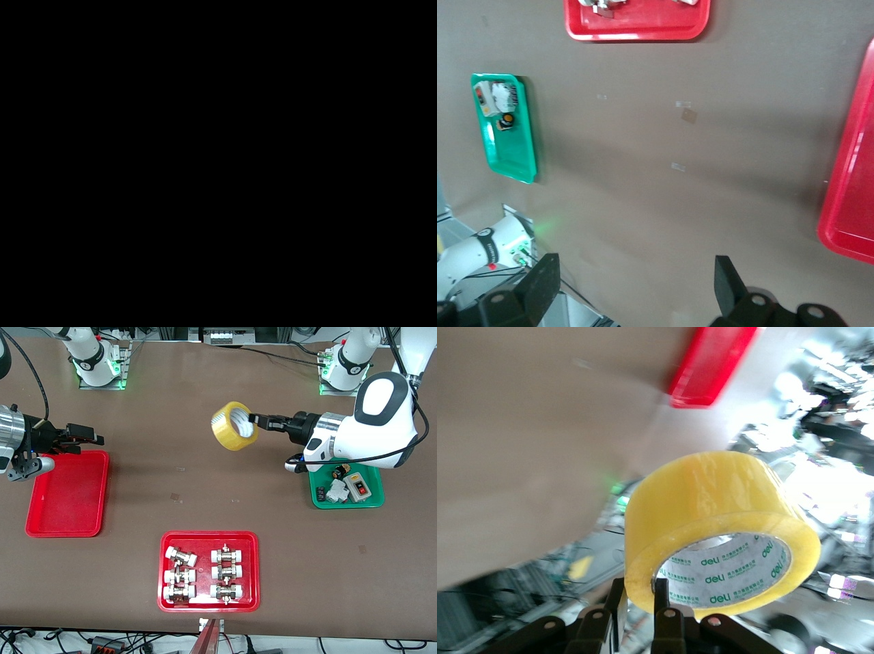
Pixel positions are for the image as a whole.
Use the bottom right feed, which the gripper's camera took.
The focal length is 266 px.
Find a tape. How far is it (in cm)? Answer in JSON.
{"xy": [717, 528], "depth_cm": 11.6}
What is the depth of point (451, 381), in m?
0.367
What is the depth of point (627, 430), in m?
0.729
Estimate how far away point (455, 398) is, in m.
0.385
